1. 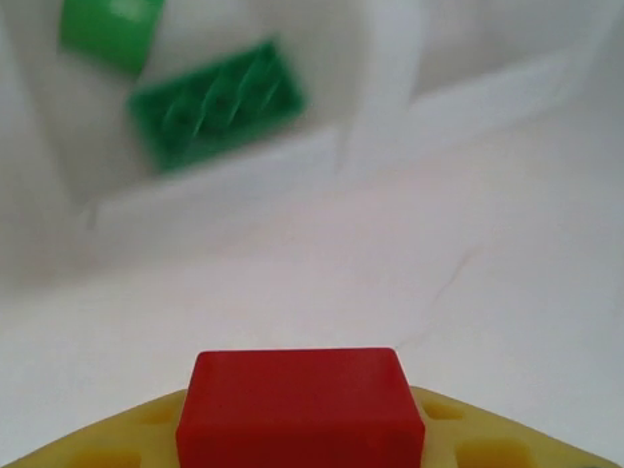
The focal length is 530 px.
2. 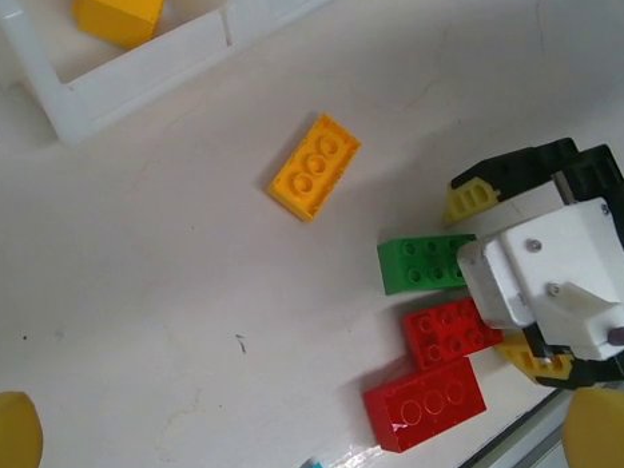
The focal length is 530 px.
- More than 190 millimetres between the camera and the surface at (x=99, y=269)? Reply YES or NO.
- YES
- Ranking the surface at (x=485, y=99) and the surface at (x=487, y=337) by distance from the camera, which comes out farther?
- the surface at (x=485, y=99)
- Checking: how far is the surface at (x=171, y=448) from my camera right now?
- 250 millimetres
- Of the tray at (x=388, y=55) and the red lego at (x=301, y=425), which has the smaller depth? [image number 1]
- the red lego
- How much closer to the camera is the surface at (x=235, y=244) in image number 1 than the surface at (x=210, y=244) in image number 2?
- 62 millimetres
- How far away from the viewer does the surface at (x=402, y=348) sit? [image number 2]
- 317 millimetres
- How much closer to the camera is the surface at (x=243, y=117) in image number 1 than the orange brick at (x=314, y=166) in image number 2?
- 112 millimetres
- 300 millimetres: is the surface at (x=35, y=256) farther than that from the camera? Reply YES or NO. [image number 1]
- NO
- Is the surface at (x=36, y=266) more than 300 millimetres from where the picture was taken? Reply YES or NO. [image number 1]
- NO
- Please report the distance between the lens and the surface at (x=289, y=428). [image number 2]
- 276 millimetres
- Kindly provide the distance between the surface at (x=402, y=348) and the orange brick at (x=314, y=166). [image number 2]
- 120 millimetres
